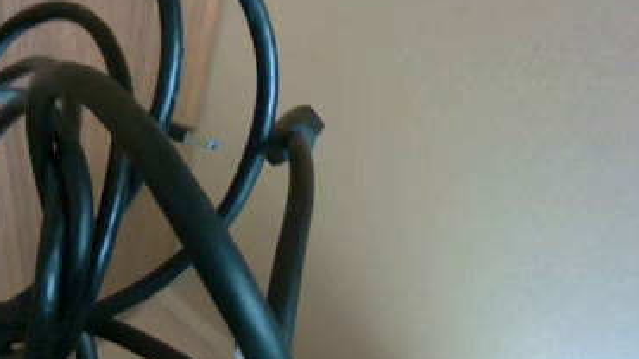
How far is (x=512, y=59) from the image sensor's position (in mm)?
417

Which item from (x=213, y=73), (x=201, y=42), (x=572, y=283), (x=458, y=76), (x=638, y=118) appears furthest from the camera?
(x=213, y=73)

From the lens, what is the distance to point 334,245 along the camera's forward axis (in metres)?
0.645

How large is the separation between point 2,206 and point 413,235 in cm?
37.5

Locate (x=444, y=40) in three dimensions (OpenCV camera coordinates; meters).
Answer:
(0.093, -0.104, 0.437)

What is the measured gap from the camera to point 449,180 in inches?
19.90

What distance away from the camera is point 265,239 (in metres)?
0.704

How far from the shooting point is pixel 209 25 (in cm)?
53.6

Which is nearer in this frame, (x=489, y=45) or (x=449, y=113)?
(x=489, y=45)

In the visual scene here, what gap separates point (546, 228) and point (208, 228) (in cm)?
45.2

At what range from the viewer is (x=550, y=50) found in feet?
1.312

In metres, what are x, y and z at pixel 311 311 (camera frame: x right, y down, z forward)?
(-0.012, 0.180, 0.750)

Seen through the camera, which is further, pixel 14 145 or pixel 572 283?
pixel 572 283

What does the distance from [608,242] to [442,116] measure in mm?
164

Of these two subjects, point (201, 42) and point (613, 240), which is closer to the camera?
point (613, 240)

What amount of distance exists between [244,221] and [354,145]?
0.744ft

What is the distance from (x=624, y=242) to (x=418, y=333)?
10.64 inches

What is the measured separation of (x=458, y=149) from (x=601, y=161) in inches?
4.27

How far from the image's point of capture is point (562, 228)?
0.471 metres

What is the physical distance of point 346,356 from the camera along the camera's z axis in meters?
0.762

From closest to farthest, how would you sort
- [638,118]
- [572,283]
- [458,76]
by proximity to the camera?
[638,118] → [458,76] → [572,283]

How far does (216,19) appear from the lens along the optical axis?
54.4 centimetres

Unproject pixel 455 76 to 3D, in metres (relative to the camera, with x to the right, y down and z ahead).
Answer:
(0.104, -0.079, 0.448)
